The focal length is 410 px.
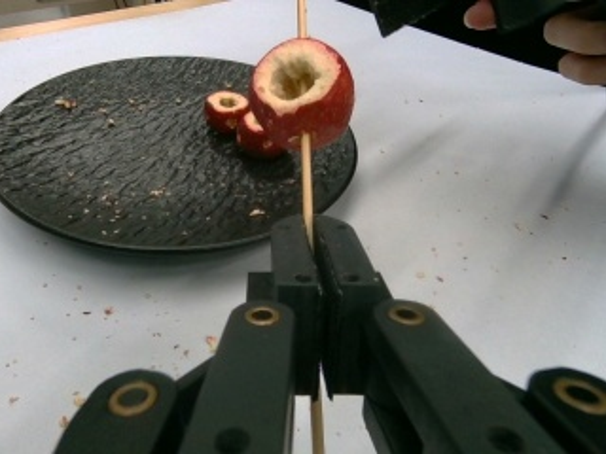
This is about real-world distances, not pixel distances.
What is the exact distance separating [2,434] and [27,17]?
1547 mm

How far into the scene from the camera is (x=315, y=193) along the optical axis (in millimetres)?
217

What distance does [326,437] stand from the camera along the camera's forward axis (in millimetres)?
145

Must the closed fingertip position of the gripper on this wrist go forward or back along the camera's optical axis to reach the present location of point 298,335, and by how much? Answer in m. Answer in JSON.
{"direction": "back", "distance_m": 0.035}

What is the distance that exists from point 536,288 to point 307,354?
0.18 m

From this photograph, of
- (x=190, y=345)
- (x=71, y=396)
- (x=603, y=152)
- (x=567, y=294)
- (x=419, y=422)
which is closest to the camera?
(x=419, y=422)

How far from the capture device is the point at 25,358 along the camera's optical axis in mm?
146

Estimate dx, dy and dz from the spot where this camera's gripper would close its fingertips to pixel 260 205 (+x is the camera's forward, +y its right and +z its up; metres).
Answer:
(0.095, -0.021, 0.019)

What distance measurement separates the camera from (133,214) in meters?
0.19

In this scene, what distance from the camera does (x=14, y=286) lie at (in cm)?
16.7

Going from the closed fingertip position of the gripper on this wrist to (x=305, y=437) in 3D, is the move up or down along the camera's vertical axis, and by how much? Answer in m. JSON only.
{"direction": "down", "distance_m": 0.068}

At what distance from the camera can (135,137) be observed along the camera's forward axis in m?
0.25

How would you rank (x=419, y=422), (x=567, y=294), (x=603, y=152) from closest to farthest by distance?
(x=419, y=422)
(x=567, y=294)
(x=603, y=152)

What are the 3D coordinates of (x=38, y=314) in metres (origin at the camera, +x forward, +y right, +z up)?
(0.159, -0.109, -0.036)

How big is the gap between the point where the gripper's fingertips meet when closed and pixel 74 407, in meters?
0.10

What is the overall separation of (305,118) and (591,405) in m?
0.07

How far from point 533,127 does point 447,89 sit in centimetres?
8.1

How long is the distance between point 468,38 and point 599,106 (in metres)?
0.21

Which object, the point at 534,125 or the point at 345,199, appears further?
the point at 534,125

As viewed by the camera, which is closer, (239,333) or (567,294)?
(239,333)

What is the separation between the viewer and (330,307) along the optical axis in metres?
0.08

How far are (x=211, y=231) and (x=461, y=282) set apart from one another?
125mm

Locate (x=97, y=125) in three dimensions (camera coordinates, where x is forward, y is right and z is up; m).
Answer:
(0.246, -0.129, 0.063)

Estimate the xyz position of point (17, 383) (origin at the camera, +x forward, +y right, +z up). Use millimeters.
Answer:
(139, -103, -57)

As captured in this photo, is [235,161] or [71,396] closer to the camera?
[71,396]

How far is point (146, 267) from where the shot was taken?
7.34 inches

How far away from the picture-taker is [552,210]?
269 mm
